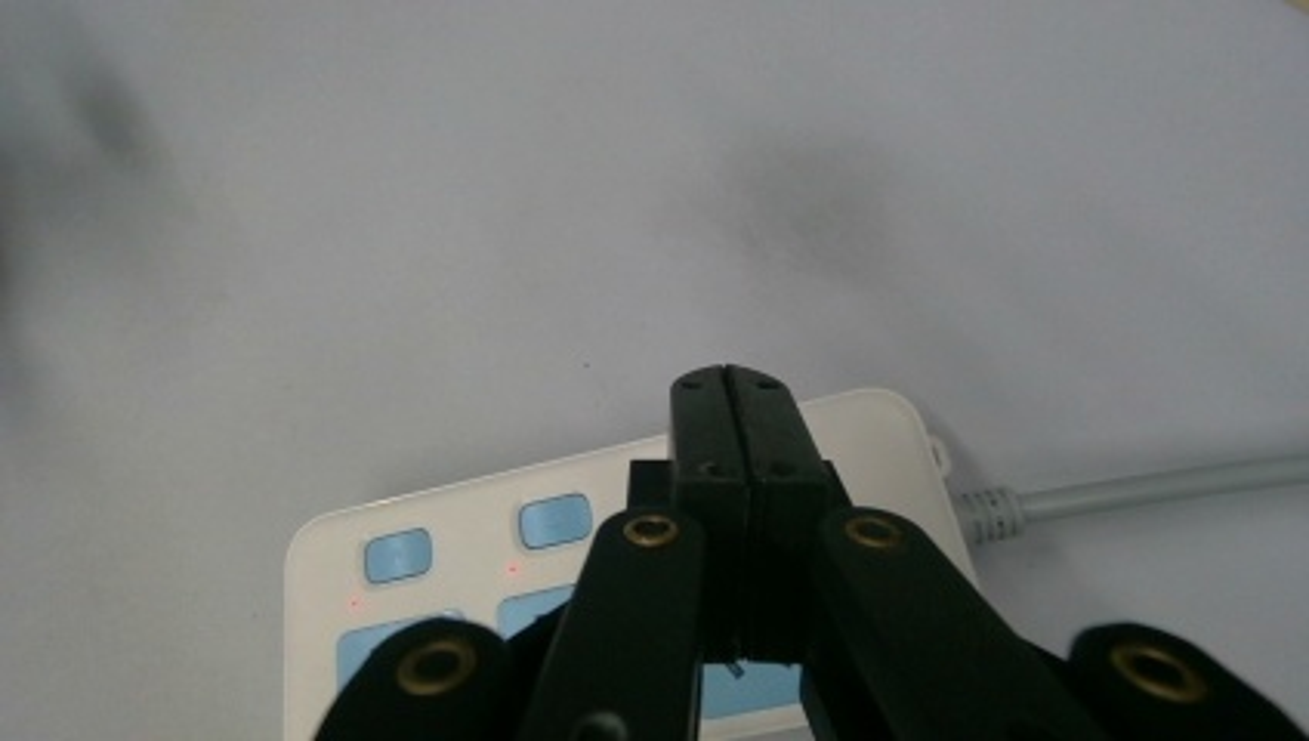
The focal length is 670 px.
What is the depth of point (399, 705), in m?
0.052
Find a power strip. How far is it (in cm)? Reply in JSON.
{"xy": [464, 548], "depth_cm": 16.7}
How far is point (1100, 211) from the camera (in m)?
0.196
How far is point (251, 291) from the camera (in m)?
0.244
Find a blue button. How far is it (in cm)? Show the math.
Pixel: (396, 554)
Edges: (366, 562), (430, 549)
Apparent size = sqrt((430 - 366)^2 + (562 - 549)^2) = 65 px
Real size ≈ 1.7 cm
Depth = focal length * real size / apparent size = 670 * 1.7 / 65 = 17.5 cm
